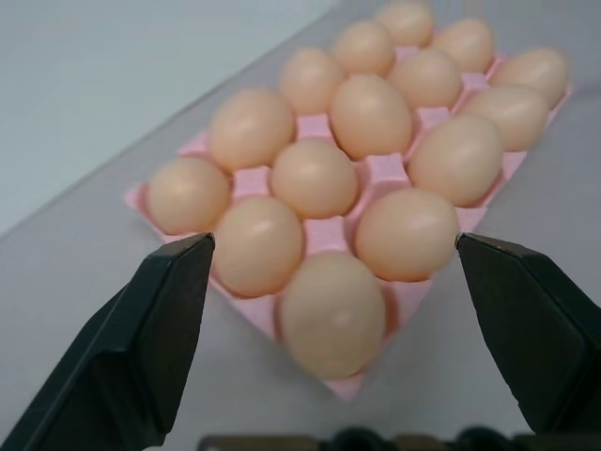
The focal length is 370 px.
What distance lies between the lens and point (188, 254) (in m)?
0.08

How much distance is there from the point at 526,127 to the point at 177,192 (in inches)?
6.61

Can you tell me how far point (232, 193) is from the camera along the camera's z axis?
6.76 inches

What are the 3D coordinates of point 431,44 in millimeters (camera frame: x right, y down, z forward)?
(83, -116, 230)

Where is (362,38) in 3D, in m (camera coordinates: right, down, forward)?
(0.036, -0.110, 0.213)

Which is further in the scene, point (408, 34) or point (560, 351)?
point (408, 34)

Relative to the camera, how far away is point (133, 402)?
0.208 feet

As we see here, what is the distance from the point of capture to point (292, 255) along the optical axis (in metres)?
0.15

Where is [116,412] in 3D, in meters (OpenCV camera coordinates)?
(-0.031, 0.031, 0.061)

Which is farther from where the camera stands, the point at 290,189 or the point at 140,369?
the point at 290,189

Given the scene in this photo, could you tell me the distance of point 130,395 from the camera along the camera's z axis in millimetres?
62

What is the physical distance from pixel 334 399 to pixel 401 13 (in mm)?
229

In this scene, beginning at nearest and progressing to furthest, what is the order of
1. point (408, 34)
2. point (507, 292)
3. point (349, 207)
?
1. point (507, 292)
2. point (349, 207)
3. point (408, 34)

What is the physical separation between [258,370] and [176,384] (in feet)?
0.28

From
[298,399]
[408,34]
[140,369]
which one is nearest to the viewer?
[140,369]

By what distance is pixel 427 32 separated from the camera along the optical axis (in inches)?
9.14

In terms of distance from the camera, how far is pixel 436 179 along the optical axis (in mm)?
163

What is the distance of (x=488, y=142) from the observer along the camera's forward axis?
0.536 ft

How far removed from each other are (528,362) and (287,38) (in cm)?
29.4

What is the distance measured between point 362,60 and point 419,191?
0.330 ft

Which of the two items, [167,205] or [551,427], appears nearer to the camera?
[551,427]

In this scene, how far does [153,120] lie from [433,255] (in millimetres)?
199

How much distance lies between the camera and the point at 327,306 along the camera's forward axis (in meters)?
0.13
